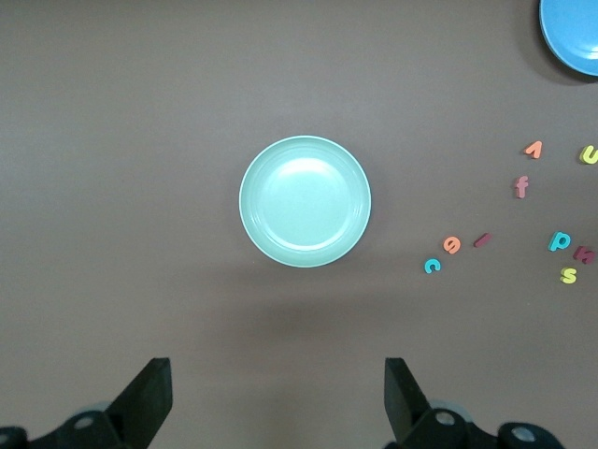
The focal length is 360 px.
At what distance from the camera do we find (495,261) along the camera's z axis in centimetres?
57.0

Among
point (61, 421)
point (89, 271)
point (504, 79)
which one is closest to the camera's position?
point (504, 79)

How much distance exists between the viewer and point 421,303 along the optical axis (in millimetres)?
583

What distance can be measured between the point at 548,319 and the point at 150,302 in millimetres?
649

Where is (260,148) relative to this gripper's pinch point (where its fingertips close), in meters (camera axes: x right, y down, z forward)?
(-0.054, -0.186, 0.392)

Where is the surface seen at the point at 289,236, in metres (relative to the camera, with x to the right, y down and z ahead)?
(-0.020, 0.012, 0.566)

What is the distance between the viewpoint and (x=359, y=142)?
1.809 feet

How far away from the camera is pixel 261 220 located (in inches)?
22.10

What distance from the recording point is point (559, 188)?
0.552 metres

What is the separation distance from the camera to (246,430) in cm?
62.1

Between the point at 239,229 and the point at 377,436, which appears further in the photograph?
the point at 377,436

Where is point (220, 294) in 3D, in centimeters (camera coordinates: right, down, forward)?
(-13.2, 10.6, 58.9)

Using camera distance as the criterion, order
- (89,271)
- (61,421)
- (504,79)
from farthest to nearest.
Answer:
1. (61,421)
2. (89,271)
3. (504,79)

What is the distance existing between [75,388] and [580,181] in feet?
2.927

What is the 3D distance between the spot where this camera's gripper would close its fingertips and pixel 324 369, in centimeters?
47.3

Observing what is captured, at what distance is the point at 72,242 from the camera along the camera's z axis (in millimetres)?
584

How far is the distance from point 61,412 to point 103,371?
11.2 cm

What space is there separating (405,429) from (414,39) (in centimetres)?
55.1

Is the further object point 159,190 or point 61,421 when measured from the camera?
point 61,421

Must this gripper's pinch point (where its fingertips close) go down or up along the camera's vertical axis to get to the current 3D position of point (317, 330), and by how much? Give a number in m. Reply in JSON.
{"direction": "down", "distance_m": 0.105}

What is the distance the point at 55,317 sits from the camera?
602 mm

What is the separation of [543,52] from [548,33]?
0.025 meters

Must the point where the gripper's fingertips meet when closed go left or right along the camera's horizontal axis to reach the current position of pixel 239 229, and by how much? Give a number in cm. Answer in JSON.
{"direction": "left", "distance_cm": 8.8}

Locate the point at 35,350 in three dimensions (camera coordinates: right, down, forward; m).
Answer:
(-0.454, 0.207, 0.611)

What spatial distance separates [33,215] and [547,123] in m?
0.816

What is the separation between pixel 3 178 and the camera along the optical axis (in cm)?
57.3
